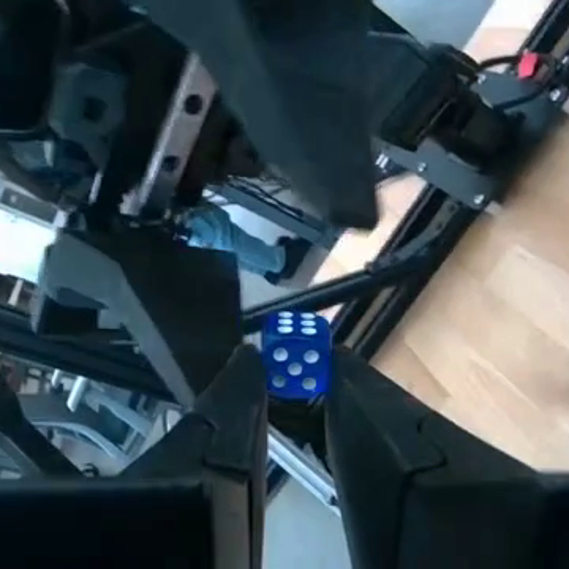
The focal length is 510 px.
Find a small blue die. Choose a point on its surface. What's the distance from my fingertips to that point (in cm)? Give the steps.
Where the fingertips would meet: pixel (300, 369), depth ≈ 10.9 cm
Small blue die: pixel (296, 331), depth ≈ 10.5 cm
Ahead = object depth − fingertip depth = 10.5 − 10.9 = -0.4 cm
Right of the fingertips ≈ -0.1 cm
Down from the fingertips ≈ -0.9 cm
Distance = √(ahead² + right² + down²) = √((-0.4)² + (-0.1)² + (-0.9)²) = 1.0 cm
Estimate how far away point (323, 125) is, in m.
0.090
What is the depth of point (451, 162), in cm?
52.1
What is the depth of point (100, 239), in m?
0.168
